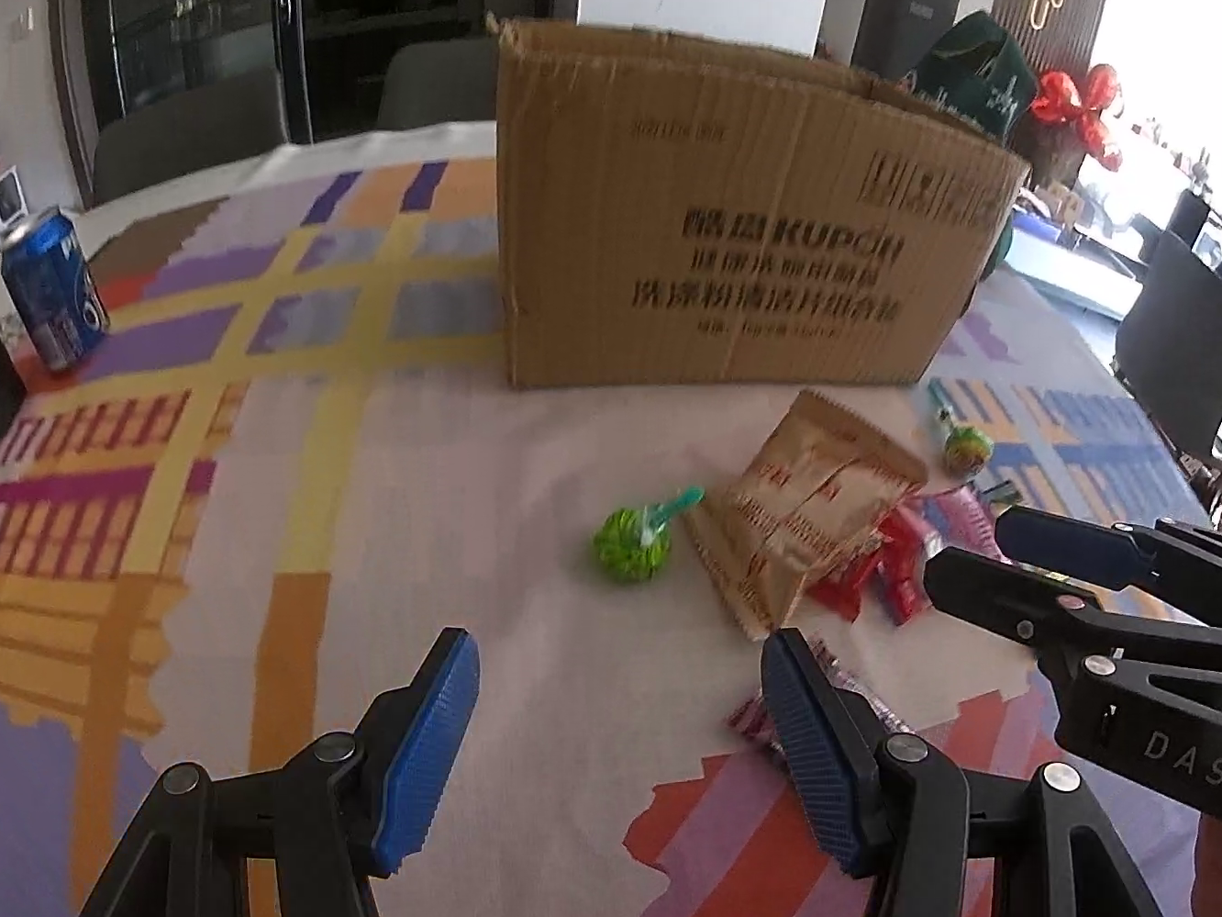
**Claim one: the cardboard box at column 710, row 211 is bigger than the tan biscuit packet at column 817, row 488. Claim two: the tan biscuit packet at column 817, row 488 is bigger than the cardboard box at column 710, row 211. Which claim is true, claim one or claim two?
A) claim two B) claim one**
B

**If one arm comes in from the left edge of the photo and another from the right, which arm is nearer to the tan biscuit packet at column 817, row 488, right or left?
A) right B) left**
A

